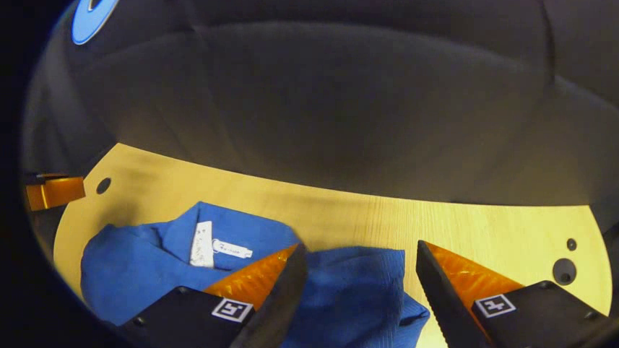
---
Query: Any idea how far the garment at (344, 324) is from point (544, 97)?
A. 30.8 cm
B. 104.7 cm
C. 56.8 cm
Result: A
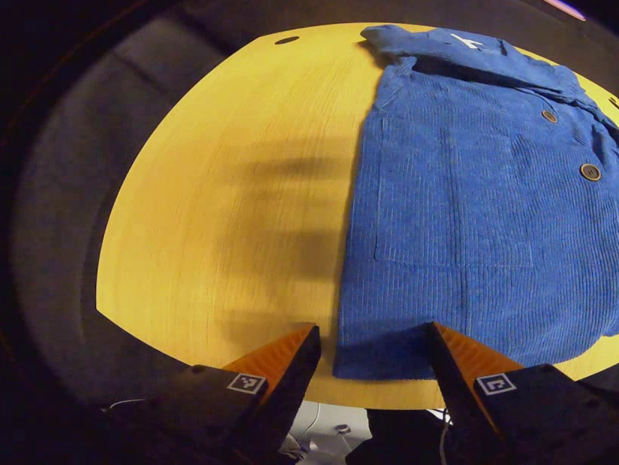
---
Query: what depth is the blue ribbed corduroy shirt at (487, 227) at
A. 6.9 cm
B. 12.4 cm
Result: B
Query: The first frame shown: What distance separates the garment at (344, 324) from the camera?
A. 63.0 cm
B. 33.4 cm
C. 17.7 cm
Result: C
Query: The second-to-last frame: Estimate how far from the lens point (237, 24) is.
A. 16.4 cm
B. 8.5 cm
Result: A
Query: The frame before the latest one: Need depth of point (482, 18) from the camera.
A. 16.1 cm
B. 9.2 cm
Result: B
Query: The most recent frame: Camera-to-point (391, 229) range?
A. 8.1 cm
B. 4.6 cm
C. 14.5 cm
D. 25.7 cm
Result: C
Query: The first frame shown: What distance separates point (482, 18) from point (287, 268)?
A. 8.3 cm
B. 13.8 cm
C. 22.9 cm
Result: C
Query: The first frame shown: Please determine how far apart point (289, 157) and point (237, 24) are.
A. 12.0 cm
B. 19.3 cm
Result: B
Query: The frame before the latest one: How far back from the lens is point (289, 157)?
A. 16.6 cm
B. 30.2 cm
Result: B
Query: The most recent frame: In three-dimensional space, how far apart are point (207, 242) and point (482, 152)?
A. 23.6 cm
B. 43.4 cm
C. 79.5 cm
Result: A
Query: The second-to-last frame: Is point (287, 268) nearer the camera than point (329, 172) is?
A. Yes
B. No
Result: A
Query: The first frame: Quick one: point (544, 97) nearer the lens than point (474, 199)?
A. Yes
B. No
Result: A
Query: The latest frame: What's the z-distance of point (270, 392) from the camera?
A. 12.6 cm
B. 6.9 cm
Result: B
